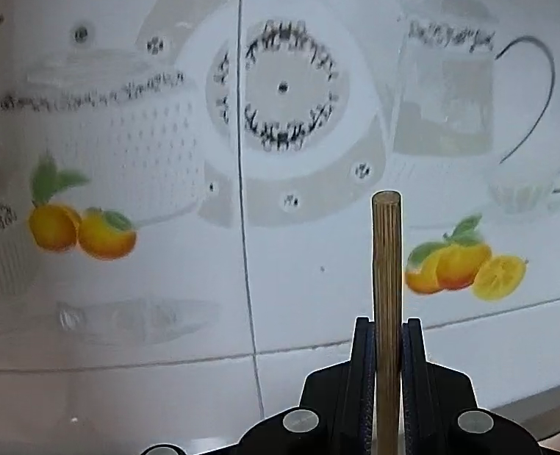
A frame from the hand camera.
Question: At what distance from the camera does the spot at (x=515, y=306) appear (centimeters)? Number only.
Answer: 30.8

Question: Which is the far one, the spot at (x=429, y=336) or the spot at (x=259, y=187)?
Answer: spot at (x=429, y=336)

Question: Tell me whether the spot at (x=299, y=441) is closer to the camera than the spot at (x=235, y=237). Answer yes or no.
Answer: yes

Question: Depth of the spot at (x=193, y=397) from the viewer (centimeters)? Number only.
Answer: 29.3

Question: dist the spot at (x=429, y=336) to the spot at (x=235, y=237) (centimeters)? Number only.
Answer: 15.7

Question: How far into the scene is the spot at (x=559, y=28), counting from the camera (centimeters)? Number only.
Answer: 22.7

Question: Estimate the true distance between the spot at (x=193, y=397) and the spot at (x=259, y=187). [centimeters] Number only.
Answer: 15.3

